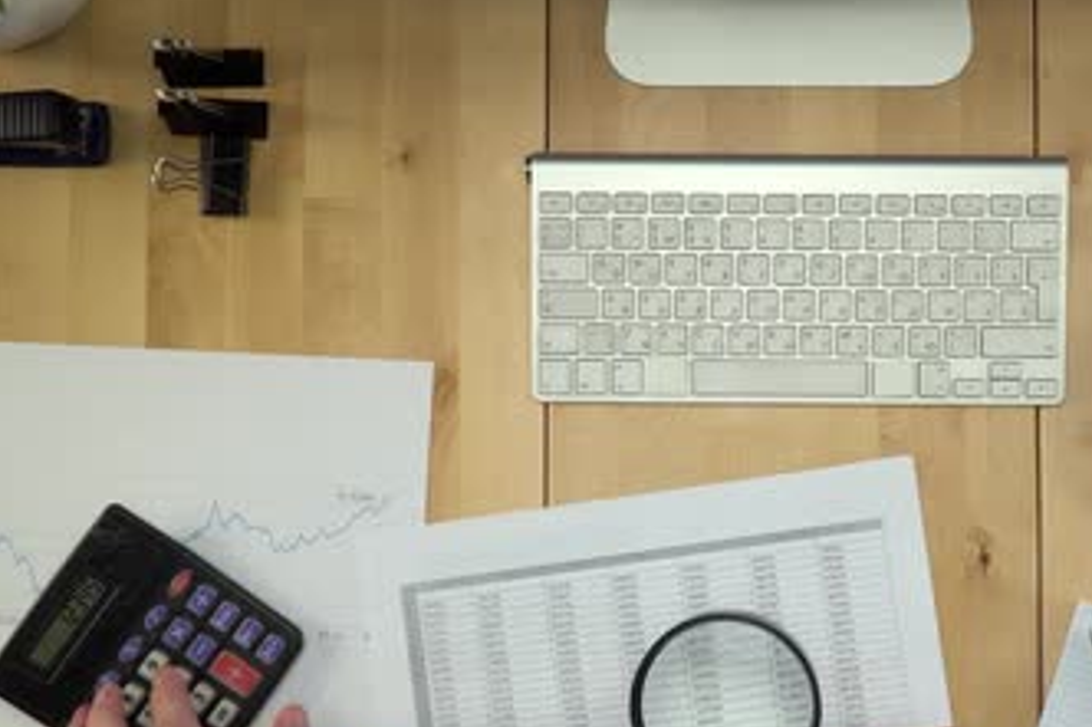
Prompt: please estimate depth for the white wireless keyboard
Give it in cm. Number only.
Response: 78.9

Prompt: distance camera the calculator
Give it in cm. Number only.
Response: 79.2

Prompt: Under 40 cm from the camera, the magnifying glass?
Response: No.

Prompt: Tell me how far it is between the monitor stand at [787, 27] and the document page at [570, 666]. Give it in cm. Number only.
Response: 35.1

